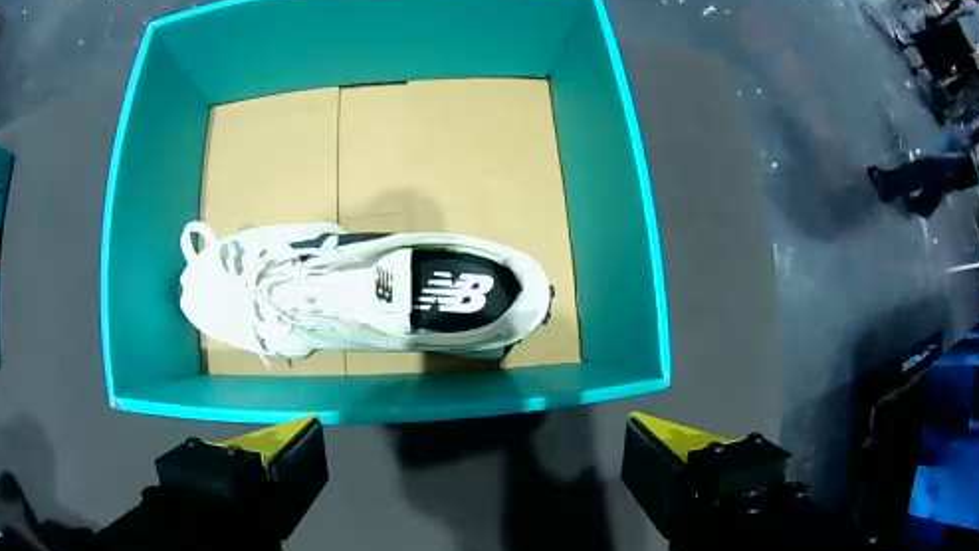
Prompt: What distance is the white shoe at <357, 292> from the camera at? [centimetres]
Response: 25.4 cm

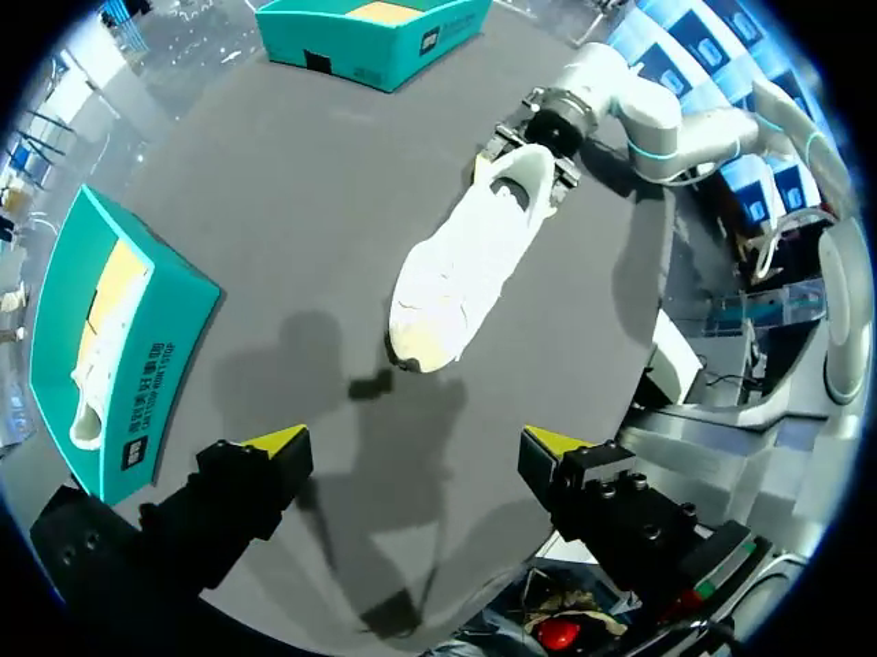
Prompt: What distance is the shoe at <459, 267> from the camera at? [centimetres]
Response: 27.9 cm

